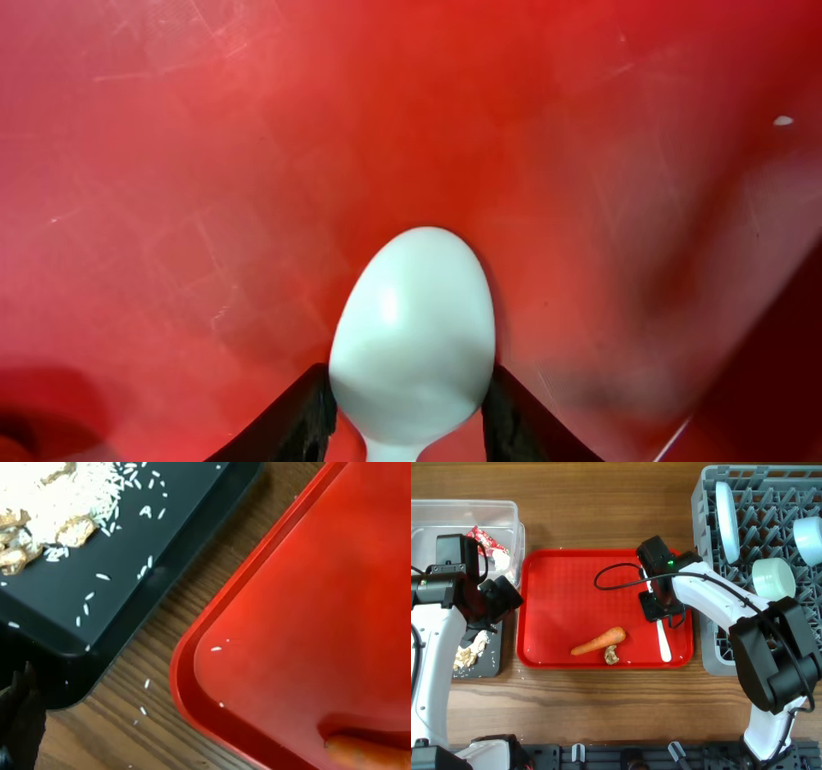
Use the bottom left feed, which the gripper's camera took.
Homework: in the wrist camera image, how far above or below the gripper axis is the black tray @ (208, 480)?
Up: 0.018 meters.
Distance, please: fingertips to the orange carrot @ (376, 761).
0.217 meters.
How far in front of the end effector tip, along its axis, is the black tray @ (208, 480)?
0.144 meters.
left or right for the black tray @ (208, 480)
Left.
